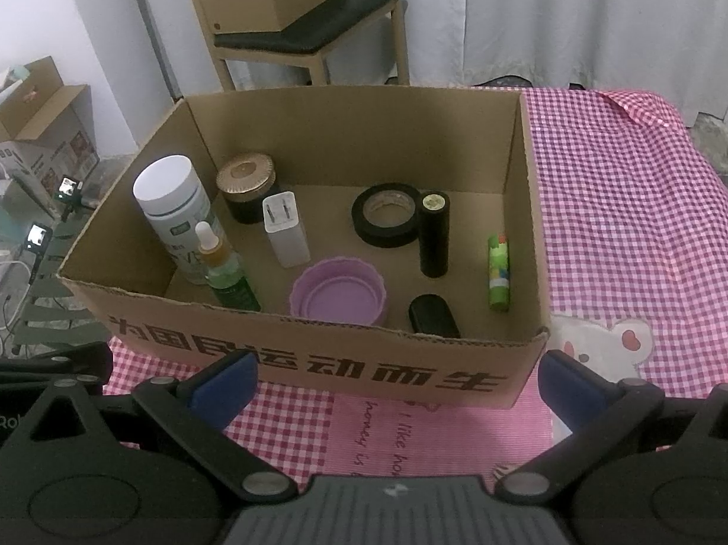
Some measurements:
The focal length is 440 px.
If the column index for the black tape roll were accidentally copied from the green dropper bottle at x=225, y=268, would it be too small or too large, with columns numbered left to right?
Answer: too small
Exchanging the white charger with the black cylinder at x=433, y=232, does the white charger travel toward the image's left or right side?
Answer: right
To check whether a tray fits between them, you run a ruler from the white charger toward the black cylinder at x=433, y=232. Which way in the picture does it point, right or left?
Answer: right
